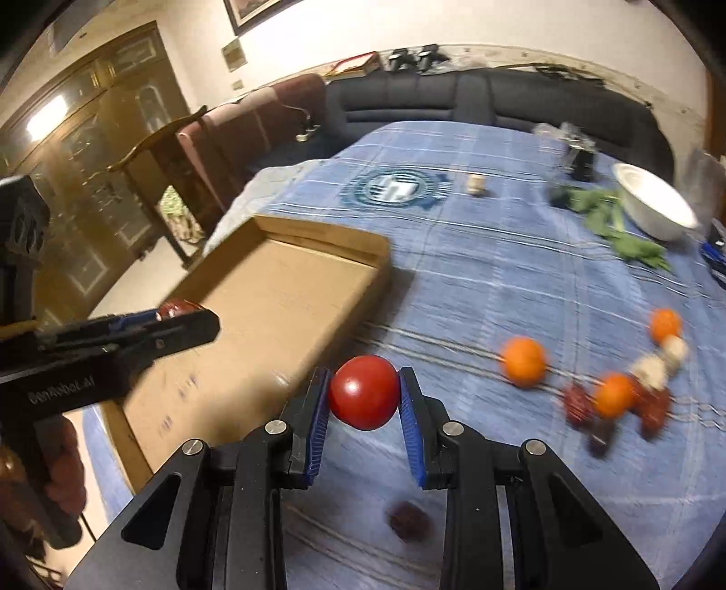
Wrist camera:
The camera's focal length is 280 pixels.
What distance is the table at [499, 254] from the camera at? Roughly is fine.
about 24 centimeters
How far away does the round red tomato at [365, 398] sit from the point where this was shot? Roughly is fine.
about 10 centimeters
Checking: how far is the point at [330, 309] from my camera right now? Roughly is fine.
about 24 centimeters
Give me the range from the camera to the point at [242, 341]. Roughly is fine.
about 23 centimeters
